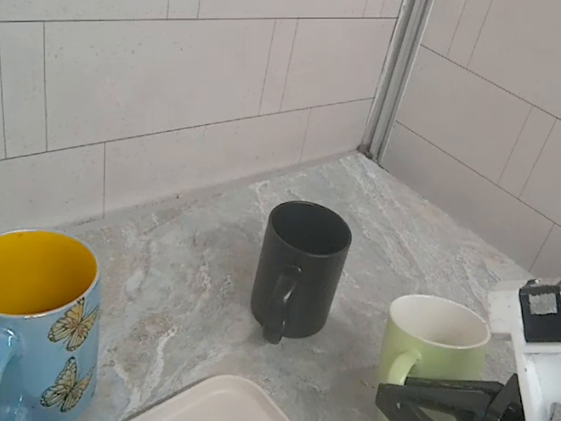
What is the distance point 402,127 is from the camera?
923 millimetres

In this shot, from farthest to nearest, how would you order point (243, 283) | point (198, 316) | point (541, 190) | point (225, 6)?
point (541, 190) → point (225, 6) → point (243, 283) → point (198, 316)

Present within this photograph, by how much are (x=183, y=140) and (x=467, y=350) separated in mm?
422

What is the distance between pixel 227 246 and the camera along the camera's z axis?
0.65m

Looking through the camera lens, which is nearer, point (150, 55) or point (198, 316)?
point (198, 316)

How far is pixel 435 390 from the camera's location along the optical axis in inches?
14.38

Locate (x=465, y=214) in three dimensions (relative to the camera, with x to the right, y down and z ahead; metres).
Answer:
(0.291, 0.008, 0.868)

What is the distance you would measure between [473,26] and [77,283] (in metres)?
0.63

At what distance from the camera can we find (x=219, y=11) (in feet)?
2.11

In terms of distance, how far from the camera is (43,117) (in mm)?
577

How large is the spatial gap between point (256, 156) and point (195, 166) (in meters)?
0.10

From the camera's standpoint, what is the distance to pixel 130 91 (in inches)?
24.51

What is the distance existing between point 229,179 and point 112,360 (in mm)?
339

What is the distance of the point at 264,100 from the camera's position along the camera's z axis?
0.76 m

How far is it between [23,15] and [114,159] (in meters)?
0.18

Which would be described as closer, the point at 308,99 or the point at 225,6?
the point at 225,6

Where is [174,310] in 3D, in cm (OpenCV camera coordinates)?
(-9.8, 9.0, 55.4)

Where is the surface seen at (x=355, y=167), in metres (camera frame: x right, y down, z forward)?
(0.116, -0.059, 0.863)

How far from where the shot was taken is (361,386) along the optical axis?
52.2cm

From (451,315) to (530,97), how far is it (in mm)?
413

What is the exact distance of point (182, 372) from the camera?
498 millimetres

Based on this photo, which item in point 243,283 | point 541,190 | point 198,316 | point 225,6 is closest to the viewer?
point 198,316
